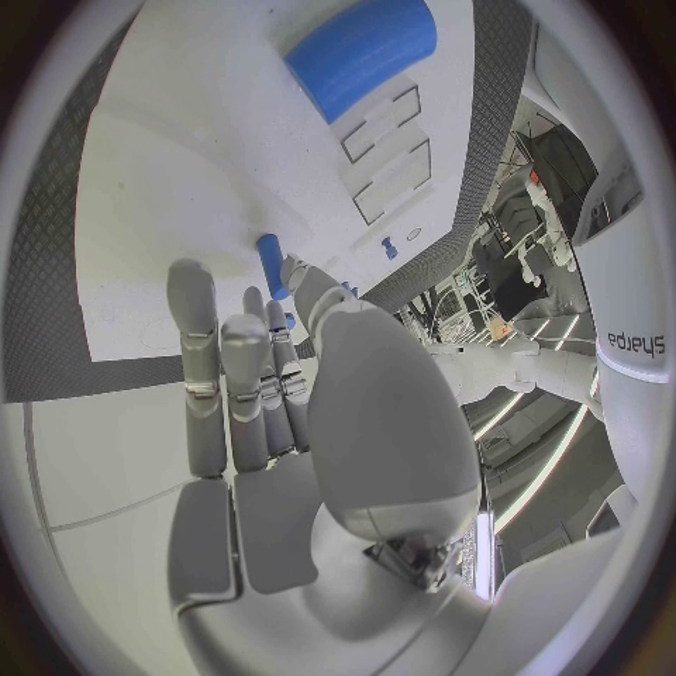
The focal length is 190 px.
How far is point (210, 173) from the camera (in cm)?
7.9
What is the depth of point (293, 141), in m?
0.087
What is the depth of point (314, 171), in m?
0.110
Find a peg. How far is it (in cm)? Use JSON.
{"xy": [271, 266], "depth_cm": 12.7}
